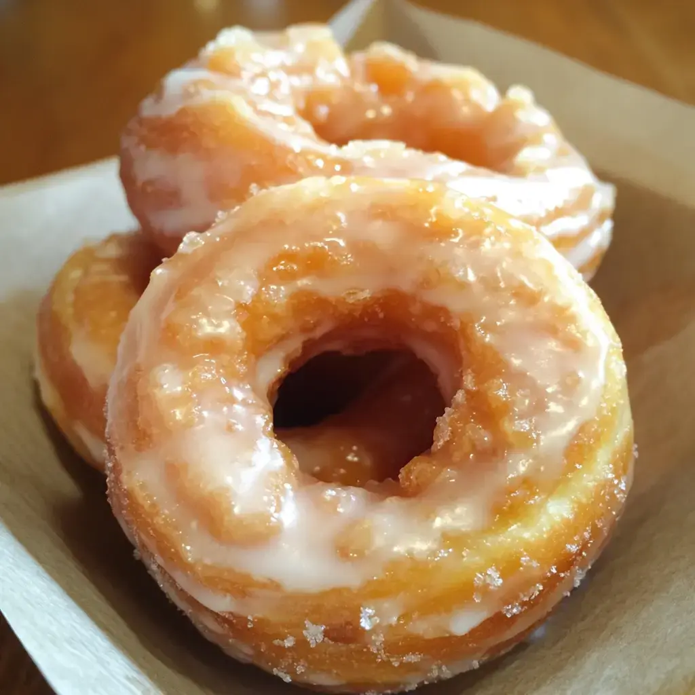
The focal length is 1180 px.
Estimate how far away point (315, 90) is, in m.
0.235
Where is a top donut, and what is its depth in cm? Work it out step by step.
Location: (350, 132)
Opposite edges: (135, 118), (611, 187)
Size in the image = sqrt((611 - 135)**2 + (187 - 118)**2) = 481 px
Physical size ~ 9.1 cm
Distance = focal length * physical size / size in the image = 1180 * 9.1 / 481 = 22.3 cm
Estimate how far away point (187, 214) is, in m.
0.214
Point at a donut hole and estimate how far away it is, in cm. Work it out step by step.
Location: (358, 415)
Opposite edges: (276, 429), (442, 400)
Size in the image = sqrt((442 - 276)**2 + (429 - 400)**2) = 169 px
Physical size ~ 3.1 cm
Distance = focal length * physical size / size in the image = 1180 * 3.1 / 169 = 21.6 cm
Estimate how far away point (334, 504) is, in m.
0.179
